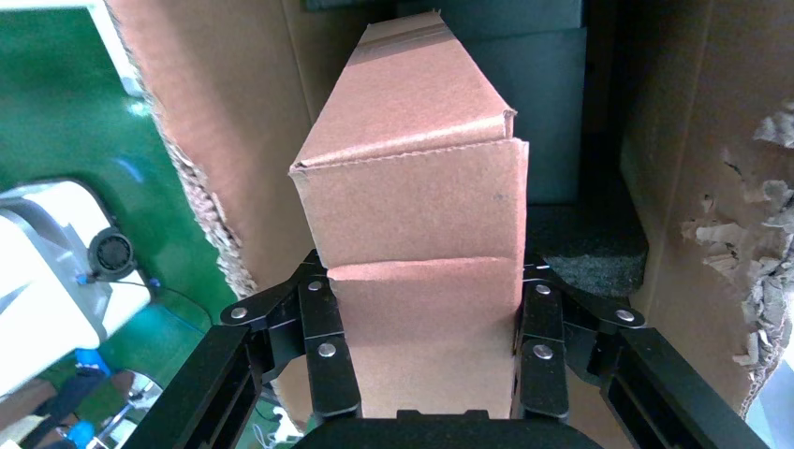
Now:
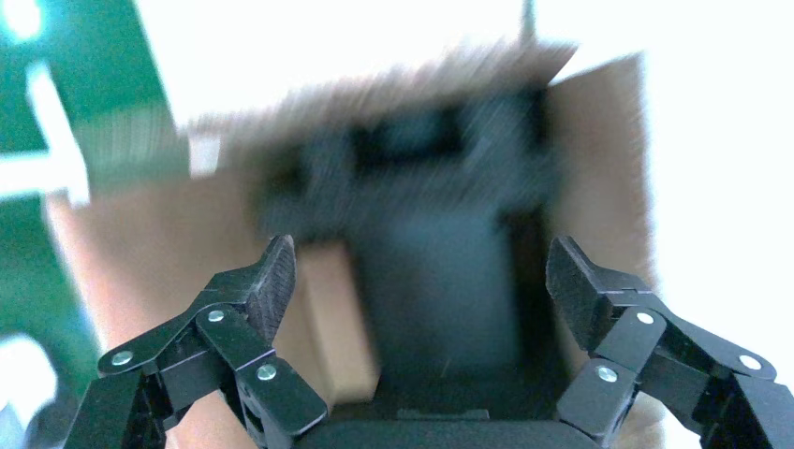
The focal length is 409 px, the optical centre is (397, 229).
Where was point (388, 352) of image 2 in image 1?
hidden
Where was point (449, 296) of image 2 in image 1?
hidden
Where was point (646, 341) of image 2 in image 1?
on the gripper
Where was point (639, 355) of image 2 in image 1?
on the gripper
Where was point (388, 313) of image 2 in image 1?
hidden
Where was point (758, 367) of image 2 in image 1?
on the gripper
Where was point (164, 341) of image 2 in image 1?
on the gripper
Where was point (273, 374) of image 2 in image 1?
on the gripper
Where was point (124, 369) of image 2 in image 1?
on the gripper
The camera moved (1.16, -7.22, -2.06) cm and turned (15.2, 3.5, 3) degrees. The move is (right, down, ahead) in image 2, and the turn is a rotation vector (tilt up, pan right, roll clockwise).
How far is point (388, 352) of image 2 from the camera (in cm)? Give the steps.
Match in image 1: hidden, so can't triangulate
Depth by eye ≈ 46.5 cm
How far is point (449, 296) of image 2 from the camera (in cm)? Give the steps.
Match in image 1: hidden, so can't triangulate
Depth by eye ≈ 43.4 cm
